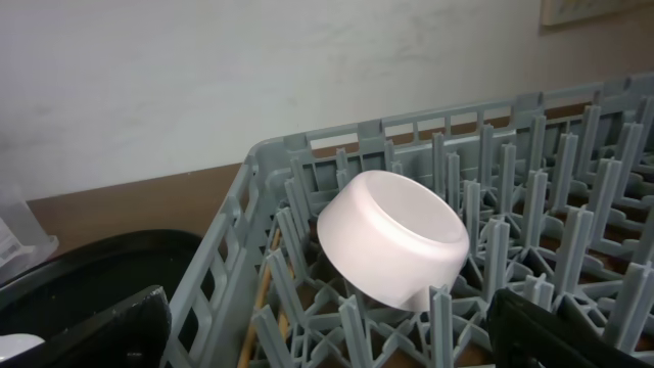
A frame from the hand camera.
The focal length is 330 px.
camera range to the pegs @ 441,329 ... 19.1cm
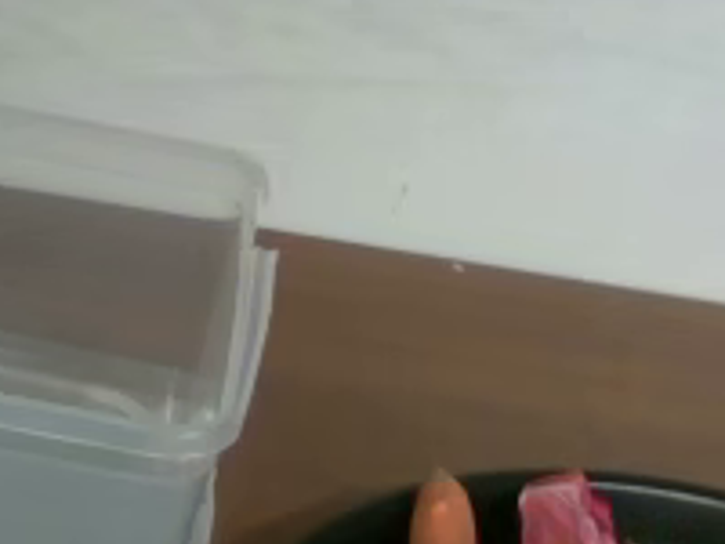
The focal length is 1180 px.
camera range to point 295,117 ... 61.6cm
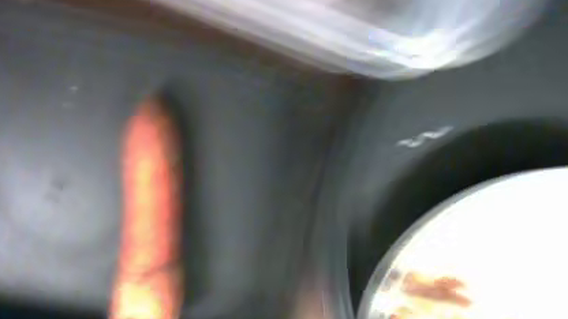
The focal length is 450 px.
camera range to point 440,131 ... 22.0cm
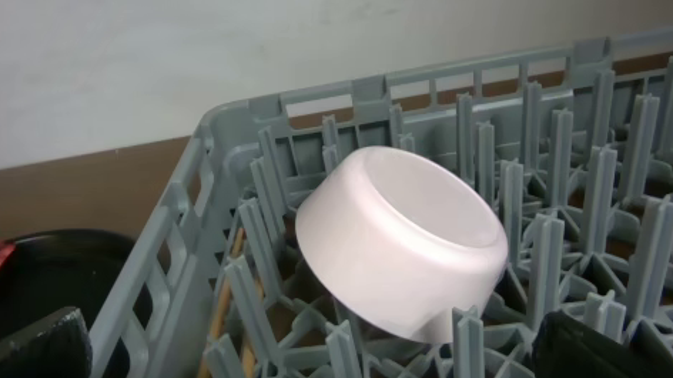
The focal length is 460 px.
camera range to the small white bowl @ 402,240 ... 21.8cm
